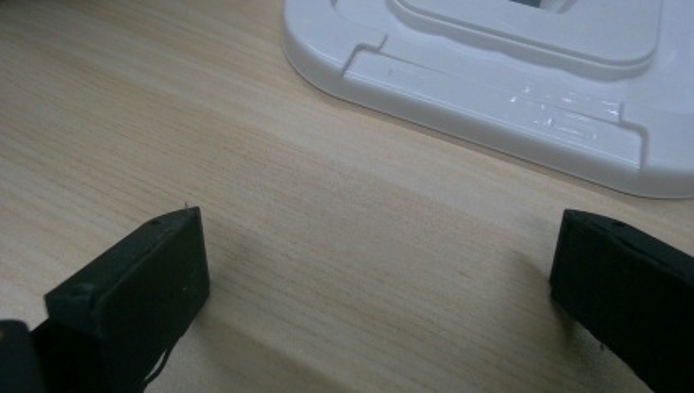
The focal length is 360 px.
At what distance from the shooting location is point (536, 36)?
124 millimetres

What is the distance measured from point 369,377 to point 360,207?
0.046 meters

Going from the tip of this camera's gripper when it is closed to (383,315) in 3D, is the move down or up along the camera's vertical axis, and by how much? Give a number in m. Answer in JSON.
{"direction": "down", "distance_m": 0.025}

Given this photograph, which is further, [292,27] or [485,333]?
[292,27]

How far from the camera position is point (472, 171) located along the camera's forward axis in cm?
11.4

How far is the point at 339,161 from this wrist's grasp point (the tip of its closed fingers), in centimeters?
2.1

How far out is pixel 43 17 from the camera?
0.149 meters

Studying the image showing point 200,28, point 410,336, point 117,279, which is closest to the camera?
point 117,279

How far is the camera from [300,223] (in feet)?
0.348

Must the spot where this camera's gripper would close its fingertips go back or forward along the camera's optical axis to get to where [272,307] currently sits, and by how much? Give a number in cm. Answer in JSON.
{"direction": "back", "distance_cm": 1.7}

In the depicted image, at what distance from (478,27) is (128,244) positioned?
5.03 inches

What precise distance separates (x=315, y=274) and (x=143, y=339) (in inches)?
1.84

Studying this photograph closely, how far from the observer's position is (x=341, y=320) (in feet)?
0.307

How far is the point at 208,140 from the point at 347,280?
0.219ft

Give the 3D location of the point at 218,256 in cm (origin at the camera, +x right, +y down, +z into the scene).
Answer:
(-3.7, 1.7, 10.2)

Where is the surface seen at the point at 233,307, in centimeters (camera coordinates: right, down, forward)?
(-3.0, 3.0, 9.5)

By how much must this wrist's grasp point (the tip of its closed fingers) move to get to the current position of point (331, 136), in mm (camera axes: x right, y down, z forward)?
(-14, -27, 8)

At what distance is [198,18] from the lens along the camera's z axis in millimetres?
148

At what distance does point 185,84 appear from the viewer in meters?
0.131

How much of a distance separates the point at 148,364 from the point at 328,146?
0.078 m

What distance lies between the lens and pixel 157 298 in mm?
64

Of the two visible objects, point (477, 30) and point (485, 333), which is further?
point (477, 30)

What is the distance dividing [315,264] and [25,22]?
0.161 meters

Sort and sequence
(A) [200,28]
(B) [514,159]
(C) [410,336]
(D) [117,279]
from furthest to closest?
(A) [200,28] → (B) [514,159] → (C) [410,336] → (D) [117,279]

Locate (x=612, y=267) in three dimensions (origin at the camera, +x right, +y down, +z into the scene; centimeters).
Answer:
(5.1, 1.4, 6.8)

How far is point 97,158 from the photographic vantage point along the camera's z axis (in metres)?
0.117
